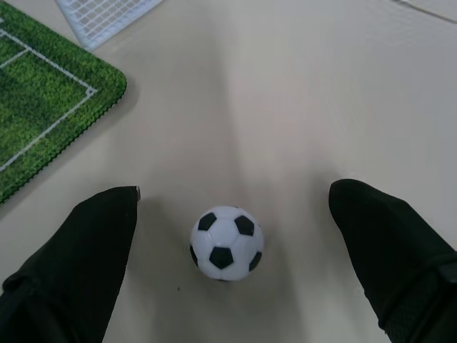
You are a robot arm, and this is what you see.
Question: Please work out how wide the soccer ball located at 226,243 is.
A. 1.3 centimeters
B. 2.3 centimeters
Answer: B

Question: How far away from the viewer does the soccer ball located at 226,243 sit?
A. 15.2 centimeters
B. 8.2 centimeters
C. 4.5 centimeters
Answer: B

